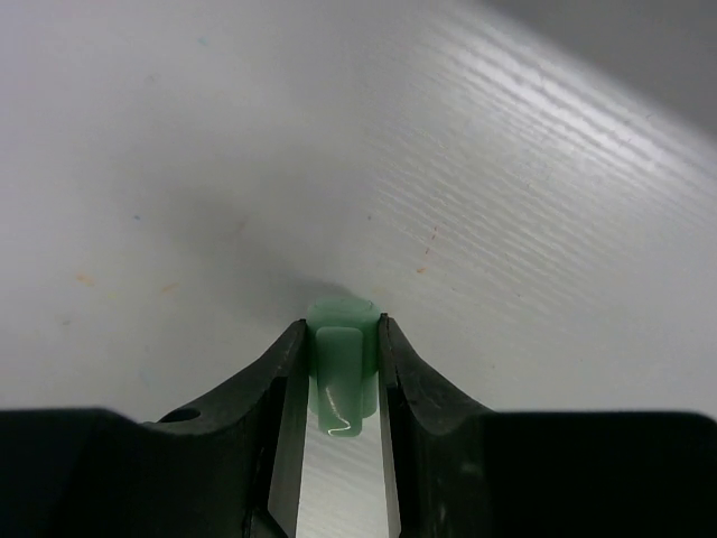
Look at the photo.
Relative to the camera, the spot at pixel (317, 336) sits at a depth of 5 in.
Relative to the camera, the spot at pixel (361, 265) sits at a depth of 6 in.
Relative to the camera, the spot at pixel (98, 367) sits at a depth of 7 in.
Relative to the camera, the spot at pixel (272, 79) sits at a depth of 6 in.
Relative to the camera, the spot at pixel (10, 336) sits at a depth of 7 in.
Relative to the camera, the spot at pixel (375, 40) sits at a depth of 6 in.
